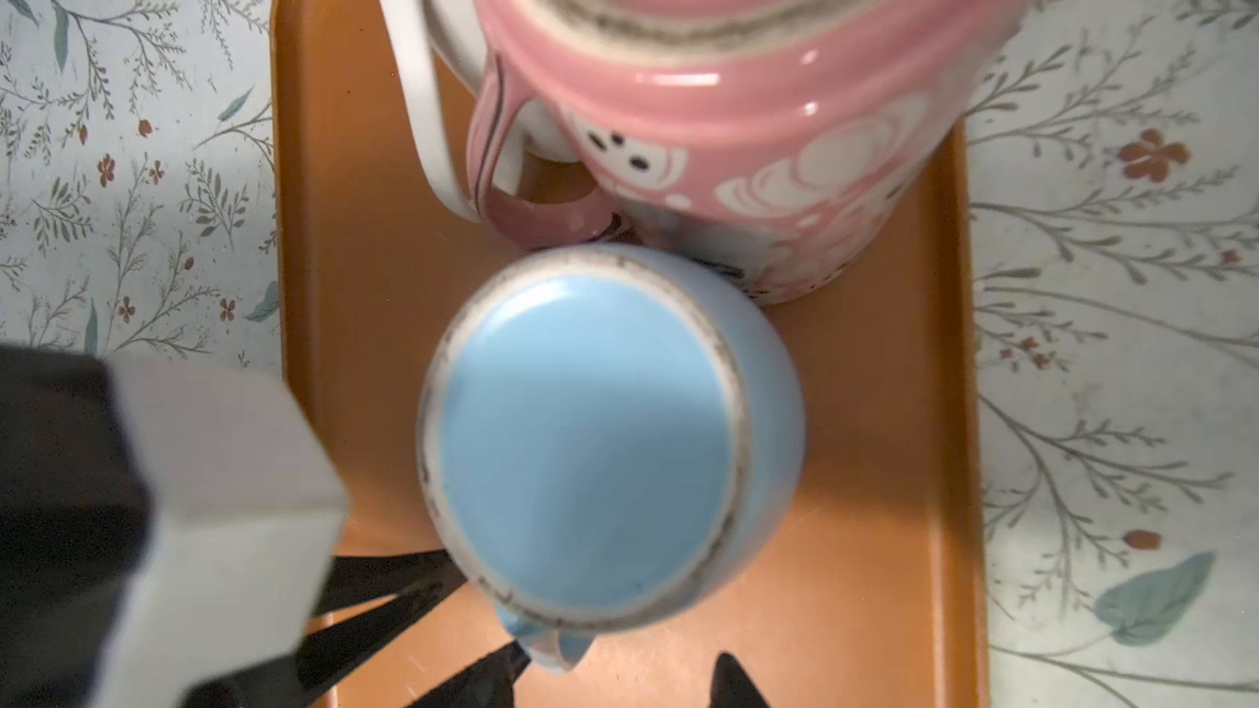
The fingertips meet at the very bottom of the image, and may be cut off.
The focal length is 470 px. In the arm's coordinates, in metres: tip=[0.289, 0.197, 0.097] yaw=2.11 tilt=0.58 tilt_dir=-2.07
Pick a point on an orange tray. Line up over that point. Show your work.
Orange tray: pixel (848, 620)
Going straight down, the gripper lands at: (679, 560)
Gap right in the image ≈ 0.057 m
Gap up in the image ≈ -0.014 m
Image right, in the arm's axes = (cos(yaw), sin(yaw)) = (cos(2.11), sin(2.11)) = (-0.513, 0.858)
Image up, in the arm's axes = (-sin(yaw), cos(yaw)) = (-0.858, -0.513)
Move = gap right · image right + gap up · image up = 0.057 · (-0.513, 0.858) + (-0.014) · (-0.858, -0.513) = (-0.017, 0.056) m
Goal = tip + move = (0.289, 0.197) + (-0.017, 0.056) = (0.272, 0.253) m
Distance to move = √((-0.017)² + 0.056²) = 0.059 m
Lined up before the move (within 0.02 m)? 0.059 ≥ 0.02, so no
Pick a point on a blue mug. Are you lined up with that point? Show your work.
Blue mug: pixel (657, 390)
Going straight down, the gripper lands at: (679, 560)
Gap right in the image ≈ 0.014 m, ignoring height (the point only appears left of the landing spot because of the viewpoint)
Gap up in the image ≈ 0.053 m
Image right, in the arm's axes = (cos(yaw), sin(yaw)) = (cos(2.11), sin(2.11)) = (-0.513, 0.858)
Image up, in the arm's axes = (-sin(yaw), cos(yaw)) = (-0.858, -0.513)
Move = gap right · image right + gap up · image up = 0.014 · (-0.513, 0.858) + 0.053 · (-0.858, -0.513) = (-0.053, -0.015) m
Goal = tip + move = (0.289, 0.197) + (-0.053, -0.015) = (0.236, 0.182) m
Distance to move = √((-0.053)² + (-0.015)²) = 0.055 m
Lined up (within 0.02 m)? 0.055 ≥ 0.02, so no
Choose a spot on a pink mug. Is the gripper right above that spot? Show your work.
Pink mug: pixel (755, 120)
Going straight down, the gripper lands at: (679, 560)
Gap right in the image ≈ 0.031 m
Gap up in the image ≈ 0.084 m
Image right, in the arm's axes = (cos(yaw), sin(yaw)) = (cos(2.11), sin(2.11)) = (-0.513, 0.858)
Image up, in the arm's axes = (-sin(yaw), cos(yaw)) = (-0.858, -0.513)
Move = gap right · image right + gap up · image up = 0.031 · (-0.513, 0.858) + 0.084 · (-0.858, -0.513) = (-0.088, -0.016) m
Goal = tip + move = (0.289, 0.197) + (-0.088, -0.016) = (0.201, 0.181) m
Distance to move = √((-0.088)² + (-0.016)²) = 0.089 m
Lined up (within 0.02 m)? 0.089 ≥ 0.02, so no
